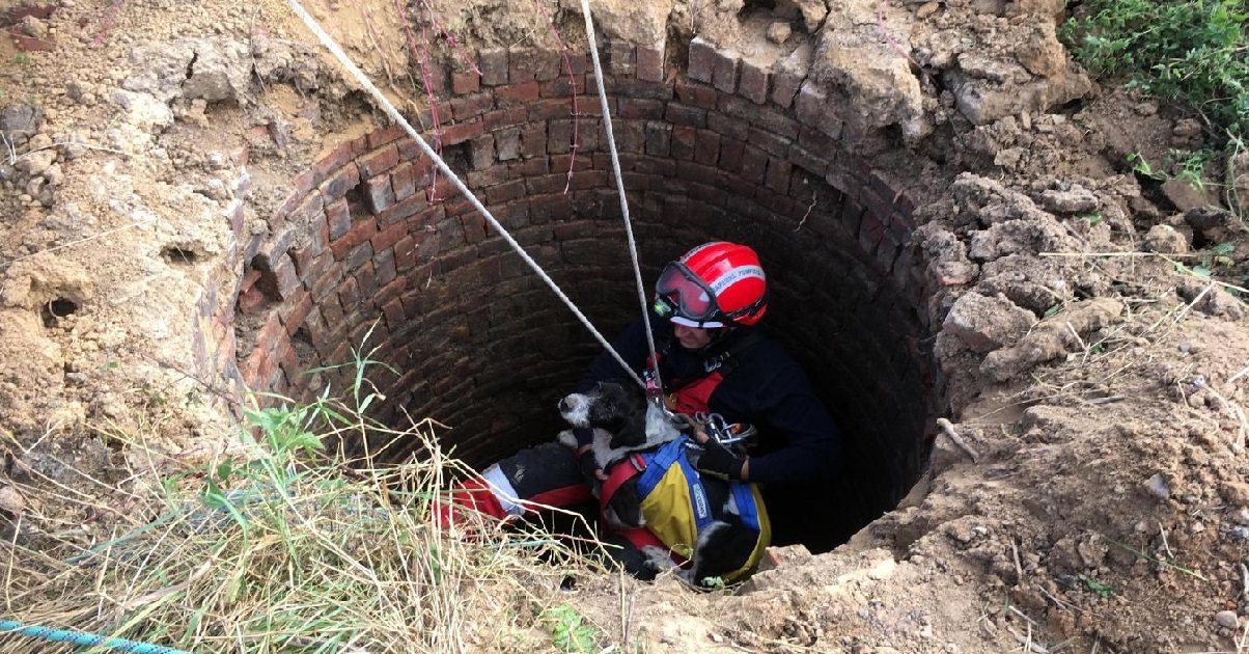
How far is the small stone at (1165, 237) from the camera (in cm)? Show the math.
Endpoints: (1143, 237), (1189, 243)
True span ≈ 13.3 cm
Span in the image = √((1189 − 1143)² + (243 − 237)²) = 46 px
Focal length ≈ 820 px
Depth = focal length × true span / span in the image = 820 × 13.3 / 46 = 237.1 cm
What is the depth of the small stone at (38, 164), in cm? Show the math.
Endpoints: (15, 162), (56, 156)
True span ≈ 12.1 cm
Span in the image = √((56 − 15)² + (162 − 156)²) = 41 px
Depth = focal length × true span / span in the image = 820 × 12.1 / 41 = 242.0 cm
